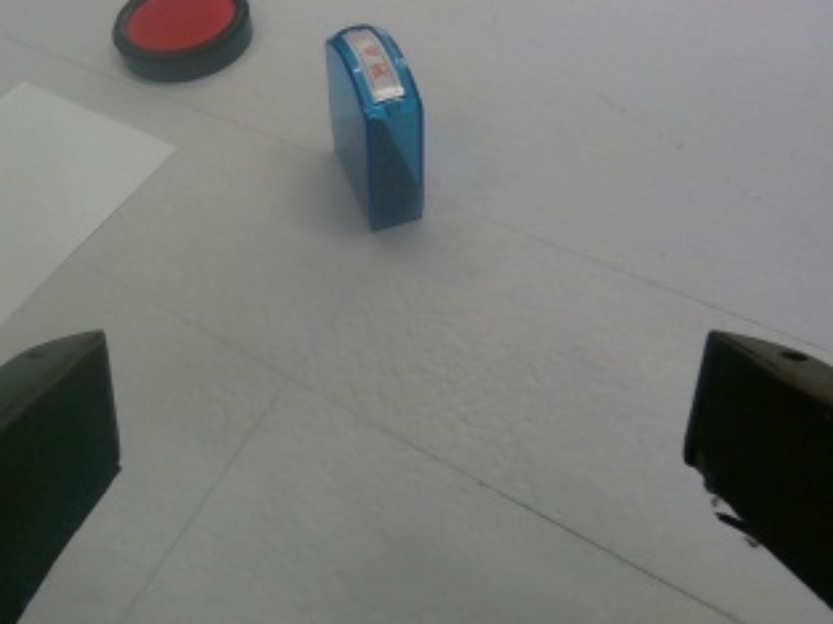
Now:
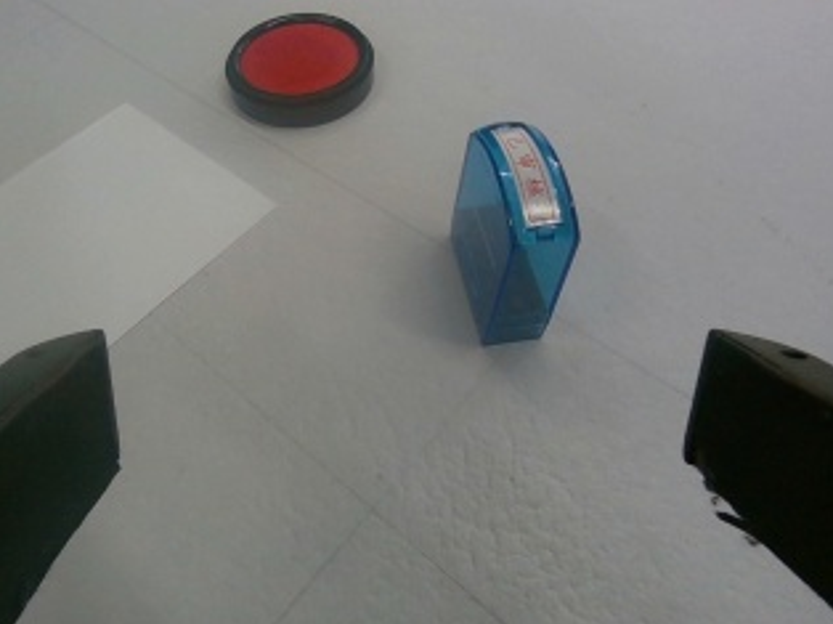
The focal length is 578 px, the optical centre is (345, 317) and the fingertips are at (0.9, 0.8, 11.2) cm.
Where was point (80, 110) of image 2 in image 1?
out of view
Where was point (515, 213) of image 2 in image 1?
[366, 98]
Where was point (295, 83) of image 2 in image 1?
[180, 39]
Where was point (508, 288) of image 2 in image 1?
[376, 167]
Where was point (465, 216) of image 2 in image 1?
[341, 126]
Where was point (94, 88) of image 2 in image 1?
out of view
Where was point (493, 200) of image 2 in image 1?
[351, 97]
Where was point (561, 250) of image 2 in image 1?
[411, 120]
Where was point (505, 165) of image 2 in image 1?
[355, 62]
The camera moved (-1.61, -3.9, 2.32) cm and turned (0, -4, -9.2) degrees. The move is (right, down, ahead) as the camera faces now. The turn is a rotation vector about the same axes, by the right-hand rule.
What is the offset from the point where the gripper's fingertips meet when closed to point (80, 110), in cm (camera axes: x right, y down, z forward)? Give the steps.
In image 1: out of view, so can't triangulate
Estimated depth ≈ 27.6 cm
Right of the camera = (x - centre x) × depth / focal length = (80 - 345) × 27.6 / 578 = -12.7 cm
Down from the camera = (y - centre y) × depth / focal length = (110 - 317) × 27.6 / 578 = -9.9 cm
Offset = (right, down, depth) - fingertips = (-12.7, -9.9, 27.6) - (0.9, 0.8, 11.2) = (-13.6, -10.7, 16.4) cm
Between the fingers? no
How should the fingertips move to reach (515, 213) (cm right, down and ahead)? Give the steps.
In image 1: (366, 98)
Lens distortion: small
Corrected for the turn = (366, 98) rotated by (0, 4, 9.2) degrees = (441, 106)
Shift in y = 106 - 213 = -107 px
Pixels from centre = 106 - 317 = -211 px
Depth = (focal length × move down - pixels from centre × move ahead) / shift = (578 × (-3.9) - (-211) × 2.32) / (-107) = (-2254.2 - (-489.52)) / (-107) = -1764.68 / (-107) = 16.5 cm
Right of the camera = (x - centre x) × depth / focal length = (515 - 345) × 16.5 / 578 = 4.9 cm
Down from the camera = (y - centre y) × depth / focal length = (213 - 317) × 16.5 / 578 = -3.0 cm
Offset = (right, down, depth) - fingertips = (4.9, -3.0, 16.5) - (0.9, 0.8, 11.2) = (4.0, -3.8, 5.3) cm
Between the fingers? no
